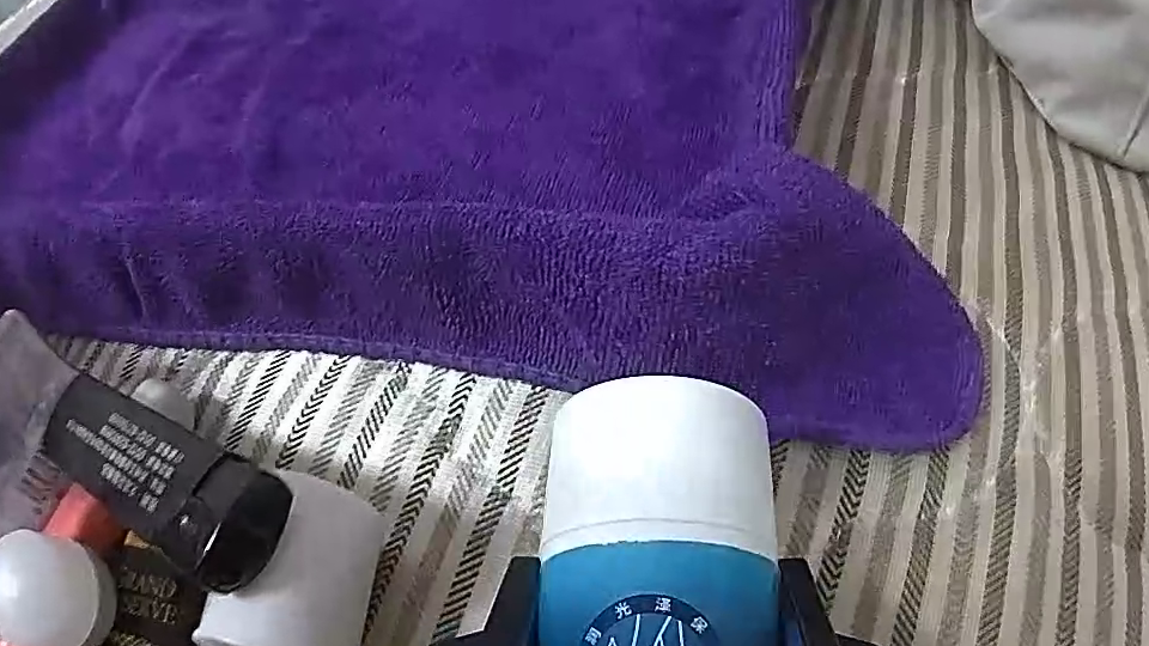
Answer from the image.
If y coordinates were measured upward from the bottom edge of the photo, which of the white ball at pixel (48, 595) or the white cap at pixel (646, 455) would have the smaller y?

the white ball

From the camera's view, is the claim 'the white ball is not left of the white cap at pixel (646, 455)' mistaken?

yes

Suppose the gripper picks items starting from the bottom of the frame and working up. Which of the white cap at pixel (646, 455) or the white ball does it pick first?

the white ball

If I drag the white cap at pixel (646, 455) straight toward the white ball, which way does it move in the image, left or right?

left

